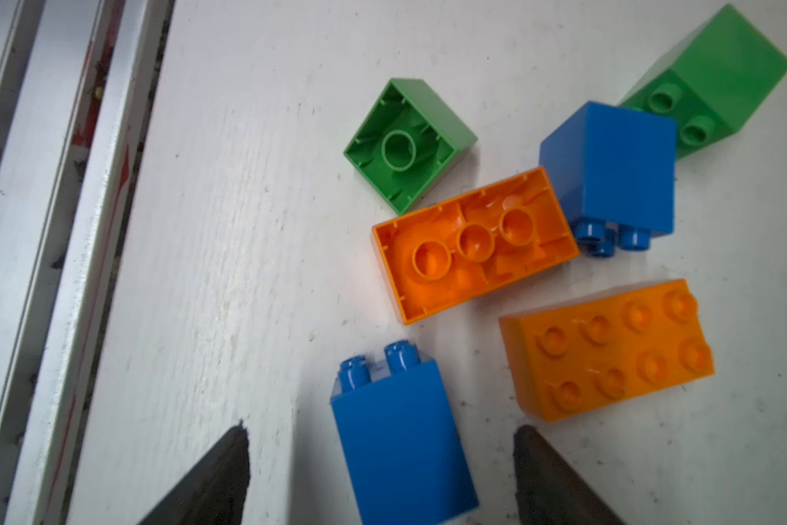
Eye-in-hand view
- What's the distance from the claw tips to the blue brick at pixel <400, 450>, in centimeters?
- 0.7 centimeters away.
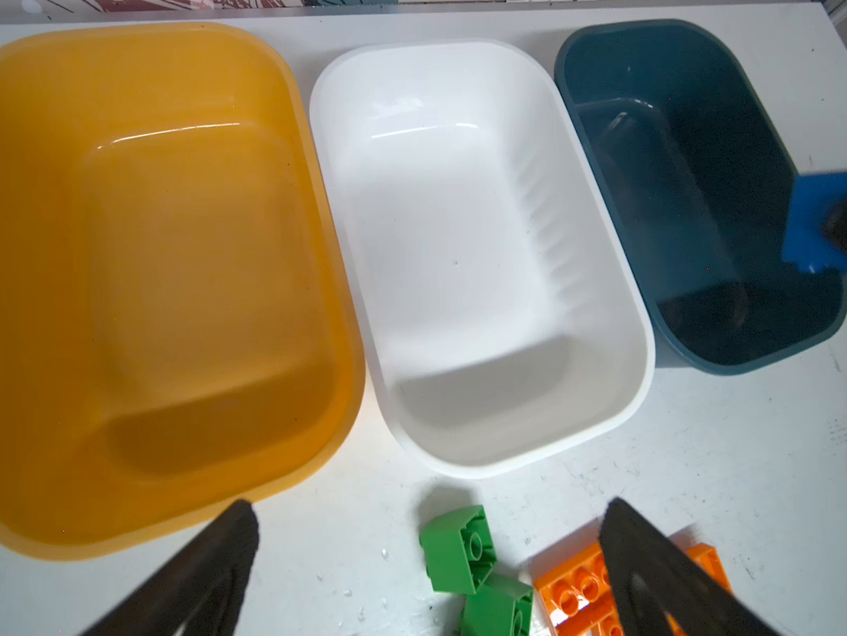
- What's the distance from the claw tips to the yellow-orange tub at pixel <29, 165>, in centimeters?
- 27.8 centimeters away.
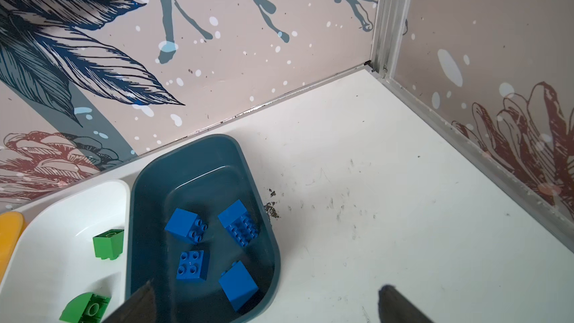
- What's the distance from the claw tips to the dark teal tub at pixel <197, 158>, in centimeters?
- 29.9 centimeters away.
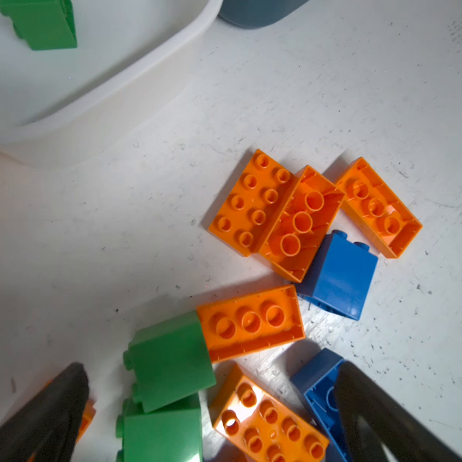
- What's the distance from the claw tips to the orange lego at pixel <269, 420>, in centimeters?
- 8.1 centimeters away.
